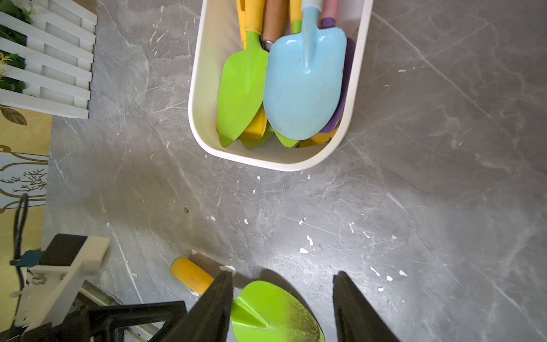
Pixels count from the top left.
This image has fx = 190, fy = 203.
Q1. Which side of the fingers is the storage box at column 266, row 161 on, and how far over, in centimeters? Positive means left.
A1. 1.2

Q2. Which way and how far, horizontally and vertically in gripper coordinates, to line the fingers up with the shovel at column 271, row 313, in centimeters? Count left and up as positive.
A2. (0.9, -13.7)

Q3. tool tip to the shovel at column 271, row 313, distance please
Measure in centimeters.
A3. 15.1

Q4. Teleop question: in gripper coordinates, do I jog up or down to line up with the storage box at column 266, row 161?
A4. up

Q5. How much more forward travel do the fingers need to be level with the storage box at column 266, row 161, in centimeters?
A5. 8.9

